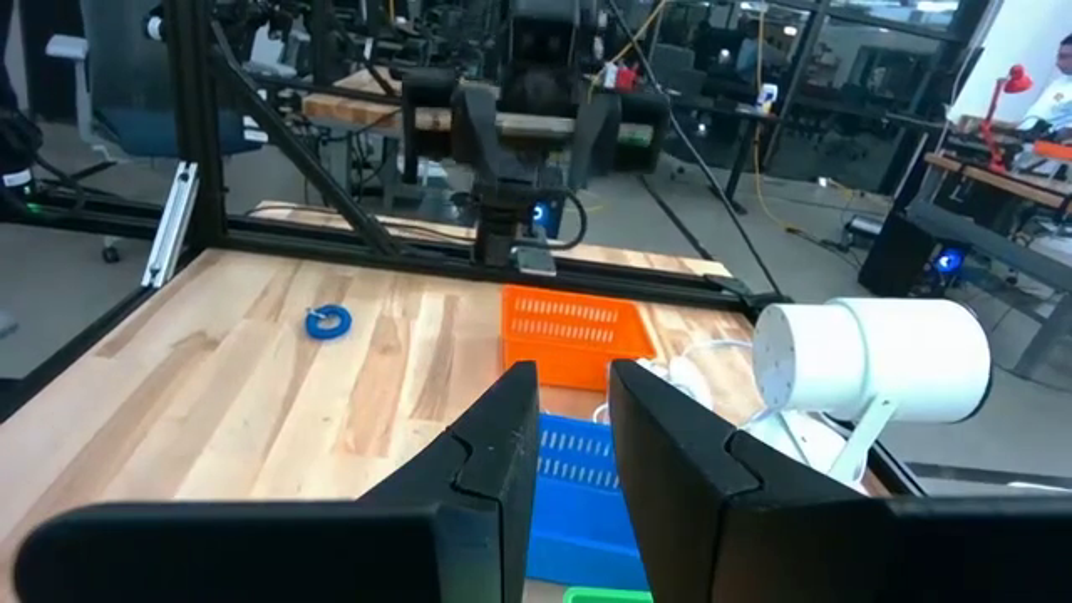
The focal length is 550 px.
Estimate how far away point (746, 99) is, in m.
3.946
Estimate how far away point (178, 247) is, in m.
0.619
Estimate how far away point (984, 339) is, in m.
0.431
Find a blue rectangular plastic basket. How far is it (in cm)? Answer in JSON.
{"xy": [582, 543], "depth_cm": 32.6}
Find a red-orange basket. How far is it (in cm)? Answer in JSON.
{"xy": [553, 325], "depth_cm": 62.3}
